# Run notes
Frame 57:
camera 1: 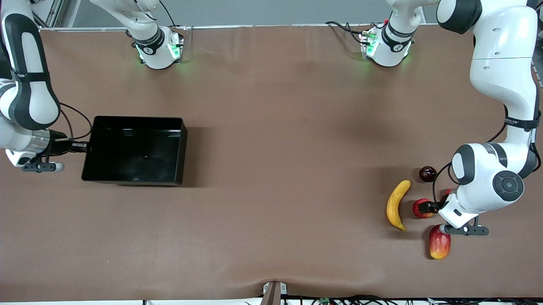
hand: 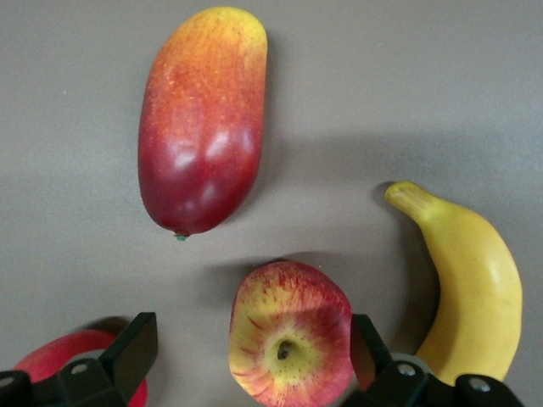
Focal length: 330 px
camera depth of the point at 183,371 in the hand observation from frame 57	22.8 cm
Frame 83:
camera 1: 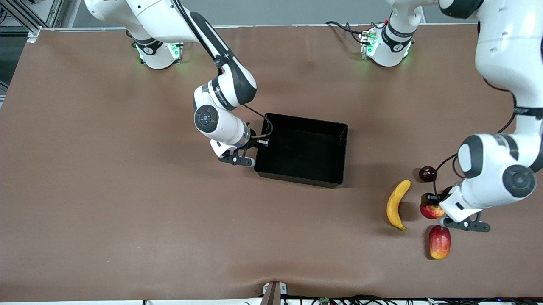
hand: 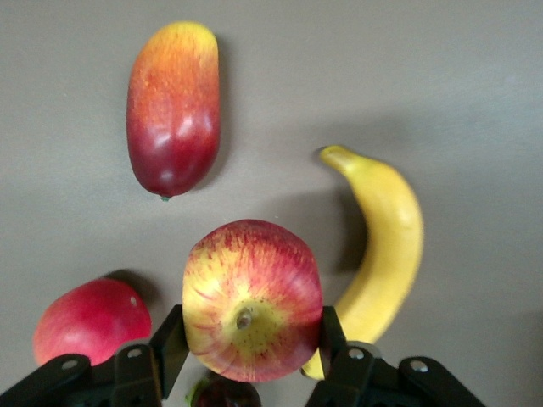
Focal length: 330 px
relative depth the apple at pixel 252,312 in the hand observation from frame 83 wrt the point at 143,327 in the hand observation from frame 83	-12.0 cm
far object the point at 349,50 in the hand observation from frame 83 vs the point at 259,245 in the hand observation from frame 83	the point at 349,50 in the hand observation from frame 83
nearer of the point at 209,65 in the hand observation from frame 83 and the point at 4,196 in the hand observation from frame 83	the point at 209,65 in the hand observation from frame 83
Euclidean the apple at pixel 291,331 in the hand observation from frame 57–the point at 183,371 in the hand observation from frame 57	11.6 cm
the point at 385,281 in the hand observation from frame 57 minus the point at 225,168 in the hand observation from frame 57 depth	5.2 cm
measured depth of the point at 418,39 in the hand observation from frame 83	25.1 cm
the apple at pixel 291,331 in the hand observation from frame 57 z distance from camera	15.5 cm
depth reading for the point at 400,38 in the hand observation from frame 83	25.2 cm
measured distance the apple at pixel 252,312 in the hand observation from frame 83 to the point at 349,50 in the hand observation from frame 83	21.4 cm
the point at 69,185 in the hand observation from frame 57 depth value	21.8 cm
